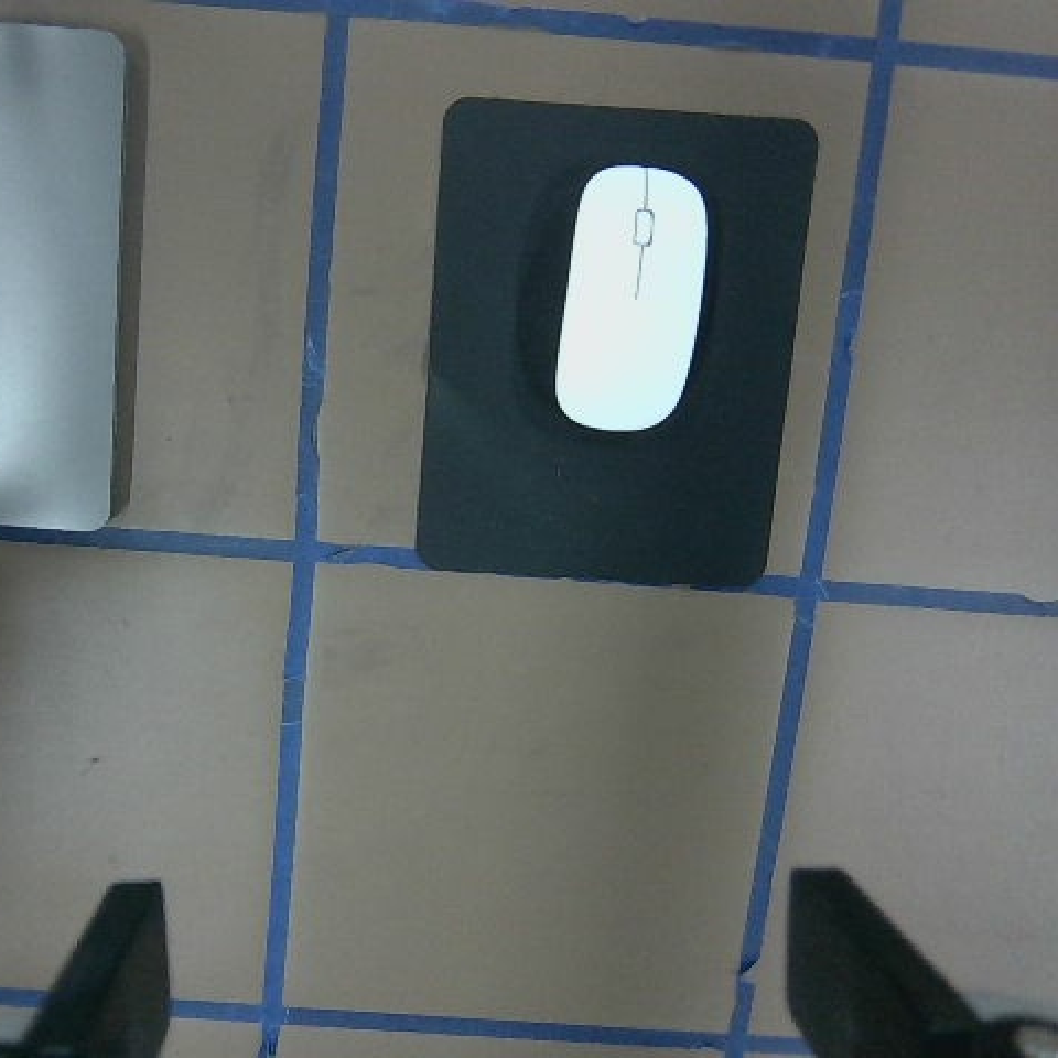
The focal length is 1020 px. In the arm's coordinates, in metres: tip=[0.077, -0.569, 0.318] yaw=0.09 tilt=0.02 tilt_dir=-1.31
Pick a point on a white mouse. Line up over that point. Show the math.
White mouse: at (642, 219)
Spot straight below the gripper: (421, 576)
Gap right in the picture ~ 0.096 m
Gap up in the picture ~ 0.157 m
Picture right, in the arm's axes = (cos(yaw), sin(yaw)) = (cos(0.09), sin(0.09)) = (0.996, 0.090)
Picture up, in the arm's axes = (-sin(yaw), cos(yaw)) = (-0.090, 0.996)
Move = gap right * picture right + gap up * picture up = 0.096 * (0.996, 0.090) + 0.157 * (-0.090, 0.996) = (0.081, 0.165) m
New position = tip + move = (0.077, -0.569) + (0.081, 0.165) = (0.158, -0.404) m
Distance to move = sqrt(0.081**2 + 0.165**2) = 0.184 m
Lined up already (within 0.02 m)? 0.184 >= 0.02, so no
